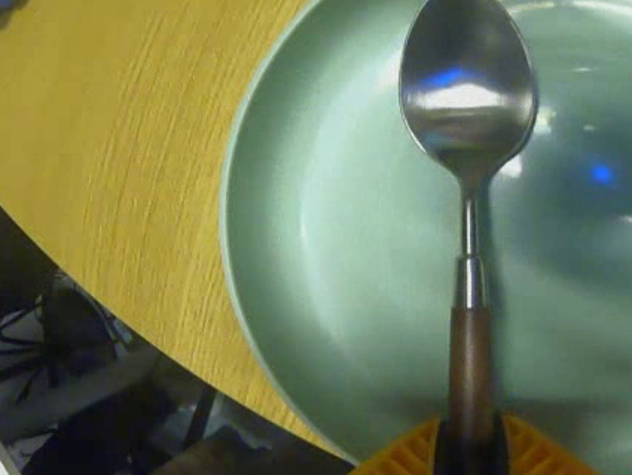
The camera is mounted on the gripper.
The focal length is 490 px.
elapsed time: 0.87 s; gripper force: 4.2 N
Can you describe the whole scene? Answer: A pale green plate sits on a light wooden table with a curved edge, and a shiny spoon with a brown handle is over the plate. Orange gripper fingers reach in from the bottom edge around the end of the handle. Past the table's edge, the lower left is dark and cluttered.
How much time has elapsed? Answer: 0.87 s
Check whether the distance from the camera to pixel (362, 76) exceeds 0.3 m. Answer: no
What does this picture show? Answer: It shows a metal spoon with a brown handle over a pale green plate on a wooden table, with orange gripper fingers at the bottom edge.
The spoon at pixel (467, 122) — depth? Answer: About 0.131 m from the camera.
the depth at the point at pixel (180, 48)? Answer: About 0.203 m from the camera.
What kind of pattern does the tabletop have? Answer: The tabletop has a streaky wood-grain pattern.
